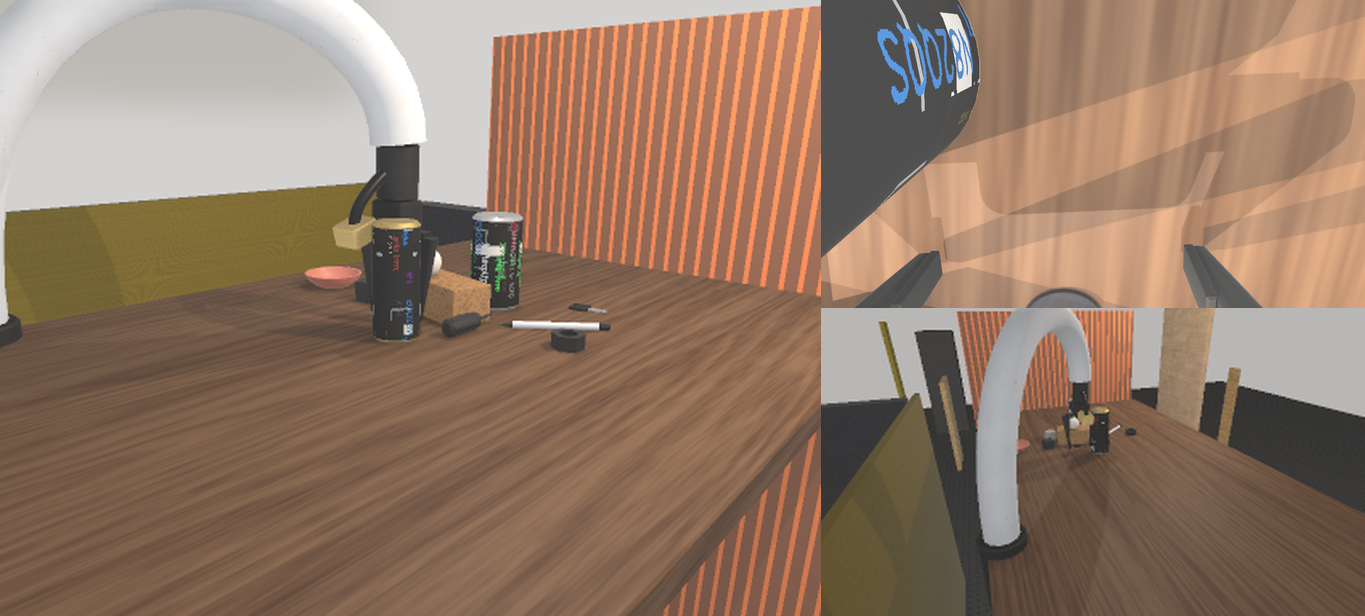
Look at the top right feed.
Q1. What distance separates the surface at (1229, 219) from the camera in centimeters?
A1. 11.5

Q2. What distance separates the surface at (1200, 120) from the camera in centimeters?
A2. 10.7

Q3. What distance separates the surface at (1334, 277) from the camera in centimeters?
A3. 12.1

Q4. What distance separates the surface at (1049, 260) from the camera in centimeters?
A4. 11.7

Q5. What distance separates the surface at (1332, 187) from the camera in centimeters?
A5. 11.3

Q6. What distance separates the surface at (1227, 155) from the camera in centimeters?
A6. 10.9

